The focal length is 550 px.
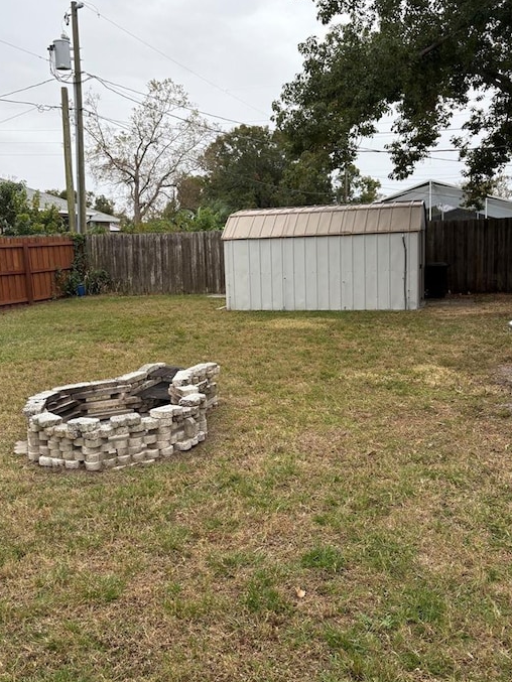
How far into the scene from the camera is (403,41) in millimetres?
8076

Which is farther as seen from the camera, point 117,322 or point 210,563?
point 117,322

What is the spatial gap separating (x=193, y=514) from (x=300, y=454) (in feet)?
3.32

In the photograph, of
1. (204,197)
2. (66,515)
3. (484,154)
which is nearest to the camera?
(66,515)

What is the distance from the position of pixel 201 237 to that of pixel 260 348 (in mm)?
8059

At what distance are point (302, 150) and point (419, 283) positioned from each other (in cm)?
334

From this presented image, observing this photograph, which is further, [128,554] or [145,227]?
[145,227]

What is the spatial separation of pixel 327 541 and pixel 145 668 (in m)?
1.06

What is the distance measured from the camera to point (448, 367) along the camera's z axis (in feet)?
19.5

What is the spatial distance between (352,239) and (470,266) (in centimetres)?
437

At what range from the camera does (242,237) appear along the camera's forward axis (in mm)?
10989

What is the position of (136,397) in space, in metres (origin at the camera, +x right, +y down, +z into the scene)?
(-1.00, 0.47, 4.55)

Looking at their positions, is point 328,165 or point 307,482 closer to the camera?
point 307,482

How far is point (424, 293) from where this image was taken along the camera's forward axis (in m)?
12.3

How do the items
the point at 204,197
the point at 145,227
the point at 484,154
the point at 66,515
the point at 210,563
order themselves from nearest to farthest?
the point at 210,563 < the point at 66,515 < the point at 484,154 < the point at 145,227 < the point at 204,197

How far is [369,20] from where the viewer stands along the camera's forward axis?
9.53 metres

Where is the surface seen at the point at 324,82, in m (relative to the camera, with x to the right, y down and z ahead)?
(1.11, -4.23, 8.92)

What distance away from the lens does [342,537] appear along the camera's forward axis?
8.80ft

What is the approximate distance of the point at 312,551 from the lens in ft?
8.39

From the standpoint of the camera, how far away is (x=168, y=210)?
95.9ft

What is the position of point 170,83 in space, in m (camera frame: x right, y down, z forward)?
(-4.14, -12.53, 26.16)

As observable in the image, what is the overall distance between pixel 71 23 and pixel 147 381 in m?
13.4

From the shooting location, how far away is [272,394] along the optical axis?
514 cm
